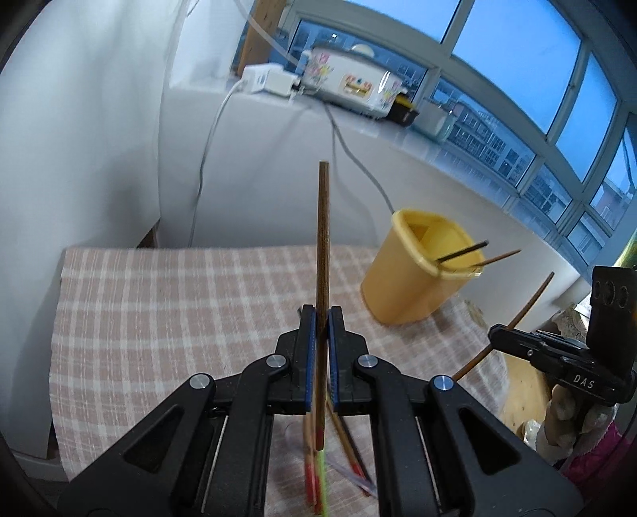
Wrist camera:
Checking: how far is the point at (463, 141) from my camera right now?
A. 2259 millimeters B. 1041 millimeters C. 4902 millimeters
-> B
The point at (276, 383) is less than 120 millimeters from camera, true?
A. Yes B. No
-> A
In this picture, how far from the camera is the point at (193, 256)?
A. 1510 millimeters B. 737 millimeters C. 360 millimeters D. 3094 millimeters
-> C
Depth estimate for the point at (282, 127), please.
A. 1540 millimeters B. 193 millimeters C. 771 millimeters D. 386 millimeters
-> D
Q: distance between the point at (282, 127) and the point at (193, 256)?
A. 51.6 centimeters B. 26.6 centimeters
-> B
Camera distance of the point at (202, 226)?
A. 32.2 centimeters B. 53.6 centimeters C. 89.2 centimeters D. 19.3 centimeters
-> B
